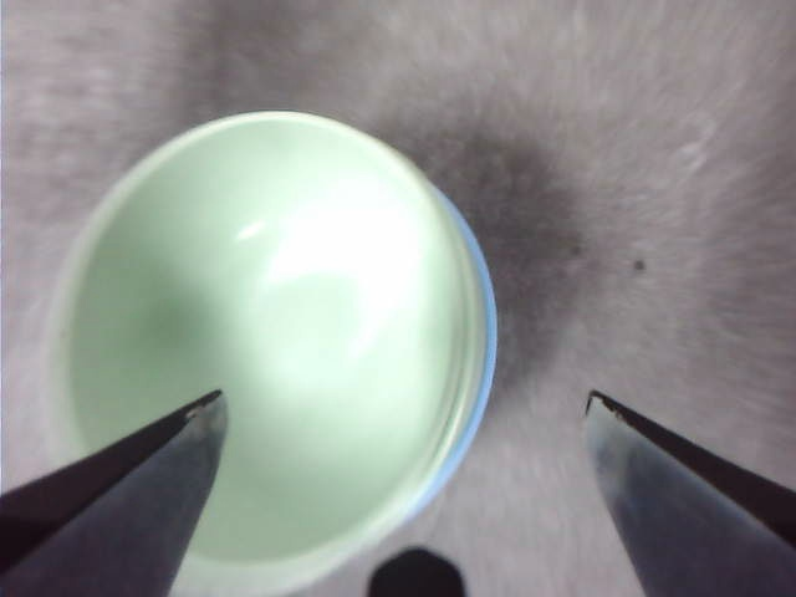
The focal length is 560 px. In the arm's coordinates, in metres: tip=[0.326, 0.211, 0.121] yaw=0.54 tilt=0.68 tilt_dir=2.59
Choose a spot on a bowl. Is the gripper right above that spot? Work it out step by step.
Bowl: pixel (346, 388)
Where the gripper would land: (459, 429)
Error right in the picture ≈ -0.047 m
Error up in the picture ≈ 0.013 m
Picture right, in the arm's axes = (cos(yaw), sin(yaw)) = (cos(0.54), sin(0.54)) = (0.858, 0.514)
Picture up, in the arm's axes = (-sin(yaw), cos(yaw)) = (-0.514, 0.858)
Move = error right × picture right + error up × picture up = -0.047 × (0.858, 0.514) + 0.013 × (-0.514, 0.858) = (-0.047, -0.013) m
Target = tip + move = (0.326, 0.211) + (-0.047, -0.013) = (0.279, 0.198) m
Length of the move = √((-0.047)² + (-0.013)²) = 0.049 m
Lined up (within 0.02 m)? 0.049 ≥ 0.02, so no
